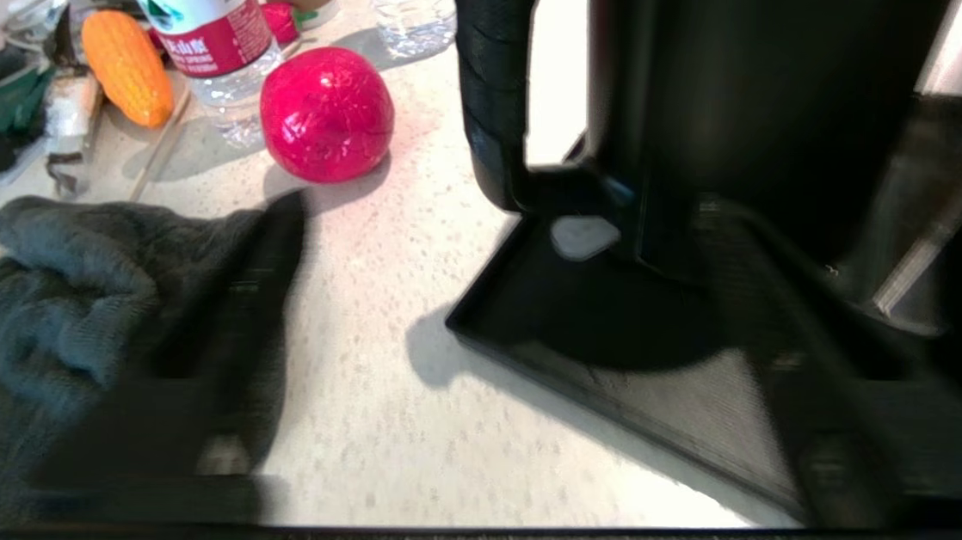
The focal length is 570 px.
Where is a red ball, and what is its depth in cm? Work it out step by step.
Pixel: (326, 112)
Edge pixels: (308, 50), (345, 181)
Size in pixels = √((345 − 308)² + (181 − 50)²) = 136 px
Actual size ≈ 7.9 cm
Distance from the camera = focal length × actual size / size in pixels = 570 × 7.9 / 136 = 33.1 cm
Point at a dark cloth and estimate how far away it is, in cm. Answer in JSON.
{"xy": [81, 309], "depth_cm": 29.6}
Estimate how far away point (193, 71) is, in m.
0.36
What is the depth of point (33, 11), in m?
0.55
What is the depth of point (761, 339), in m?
0.10
